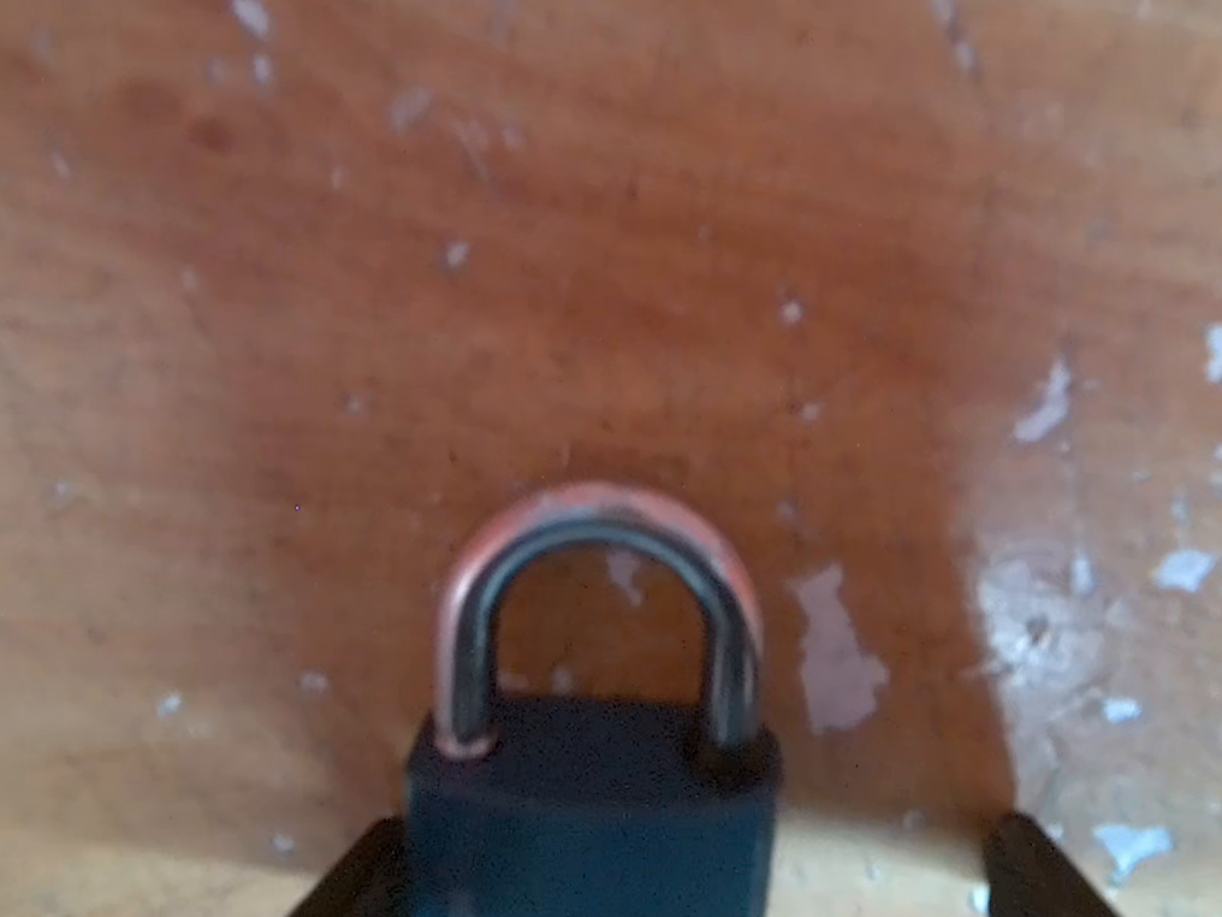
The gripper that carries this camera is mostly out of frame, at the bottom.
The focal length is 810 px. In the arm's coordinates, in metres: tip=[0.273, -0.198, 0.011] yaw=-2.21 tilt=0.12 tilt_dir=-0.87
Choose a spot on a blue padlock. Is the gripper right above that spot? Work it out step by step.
Blue padlock: at (586, 889)
Going straight down, the gripper lands at: (692, 864)
Error right in the picture: about -0.011 m
Error up in the picture: about 0.009 m, after correcting for the viewing angle (in raw pixels, the point is below the landing spot)
Picture right, in the arm's axes = (cos(yaw), sin(yaw)) = (cos(-2.21), sin(-2.21)) = (-0.597, -0.803)
Picture up, in the arm's axes = (-sin(yaw), cos(yaw)) = (0.803, -0.597)
Move = error right * picture right + error up * picture up = -0.011 * (-0.597, -0.803) + 0.009 * (0.803, -0.597) = (0.014, 0.003) m
Goal = tip + move = (0.273, -0.198) + (0.014, 0.003) = (0.287, -0.195) m
Distance to move = sqrt(0.014^2 + 0.003^2) = 0.014 m
Lined up (within 0.02 m)? 0.014 < 0.02, so yes
